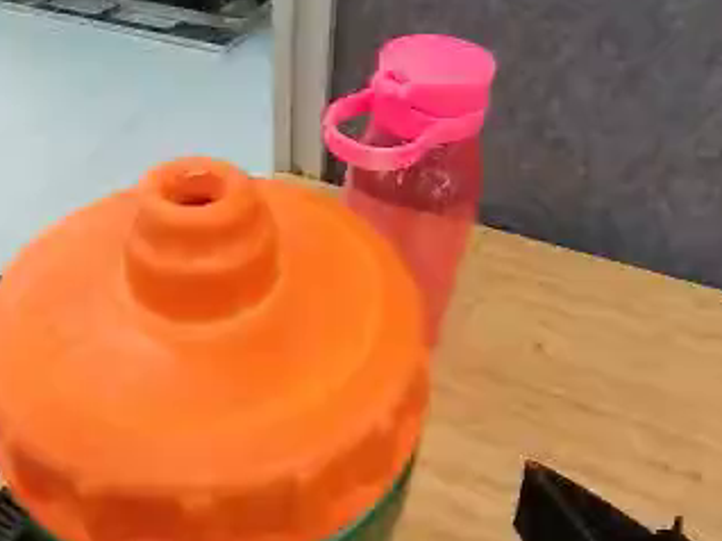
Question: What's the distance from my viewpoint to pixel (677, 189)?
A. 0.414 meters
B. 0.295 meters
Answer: A. 0.414 meters

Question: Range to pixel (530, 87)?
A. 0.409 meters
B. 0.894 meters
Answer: A. 0.409 meters

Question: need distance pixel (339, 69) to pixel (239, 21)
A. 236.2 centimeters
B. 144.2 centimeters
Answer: A. 236.2 centimeters

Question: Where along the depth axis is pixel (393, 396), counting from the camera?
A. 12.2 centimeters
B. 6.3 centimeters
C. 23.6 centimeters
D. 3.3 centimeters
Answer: A. 12.2 centimeters

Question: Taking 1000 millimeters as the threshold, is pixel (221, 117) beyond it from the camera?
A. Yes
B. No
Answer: A. Yes

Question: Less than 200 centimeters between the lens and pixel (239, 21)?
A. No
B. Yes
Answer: A. No

